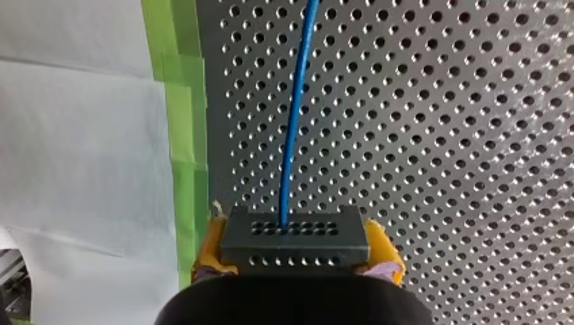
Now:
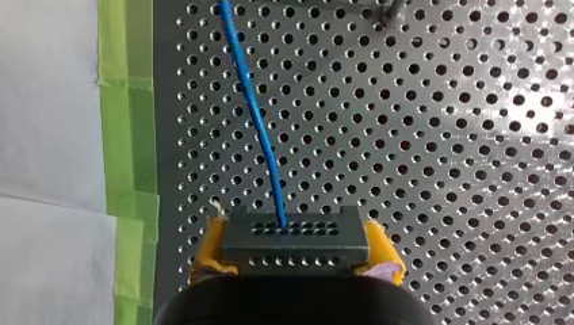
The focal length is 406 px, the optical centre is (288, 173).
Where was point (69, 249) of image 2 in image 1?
[123, 118]
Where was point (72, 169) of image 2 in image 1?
[114, 36]
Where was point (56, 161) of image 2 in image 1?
[97, 28]
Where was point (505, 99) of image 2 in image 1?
out of view
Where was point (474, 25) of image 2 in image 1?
out of view
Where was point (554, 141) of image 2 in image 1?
out of view
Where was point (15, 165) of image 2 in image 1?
[57, 35]
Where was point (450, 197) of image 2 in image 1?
[513, 49]
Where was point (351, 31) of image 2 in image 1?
out of view
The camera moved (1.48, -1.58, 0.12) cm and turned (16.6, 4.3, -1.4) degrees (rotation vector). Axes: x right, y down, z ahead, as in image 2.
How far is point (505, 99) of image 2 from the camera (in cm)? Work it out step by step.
Same point in image 1: out of view, so can't triangulate
Estimated depth ≈ 31.4 cm
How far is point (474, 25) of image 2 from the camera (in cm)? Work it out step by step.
Same point in image 1: out of view, so can't triangulate
Estimated depth ≈ 30.7 cm
